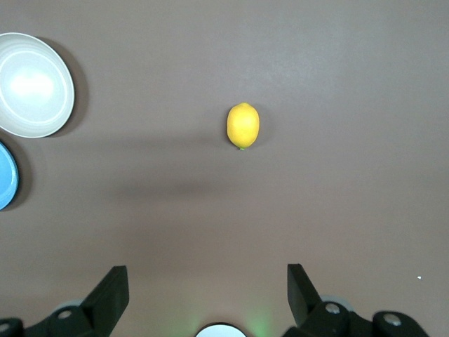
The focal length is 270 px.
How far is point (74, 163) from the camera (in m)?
0.592
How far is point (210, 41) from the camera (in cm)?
52.2
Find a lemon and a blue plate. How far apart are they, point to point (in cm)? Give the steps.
Lemon: pixel (243, 123), depth ≈ 50.4 cm
Blue plate: pixel (8, 168), depth ≈ 58.7 cm
Gap across the image ≈ 51.4 cm
Depth gap = 58.7 - 50.4 = 8.3 cm
Total distance = √(gap across the image² + depth gap²) = √(51.4² + 8.3²) = 52.1 cm
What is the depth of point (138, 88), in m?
0.548
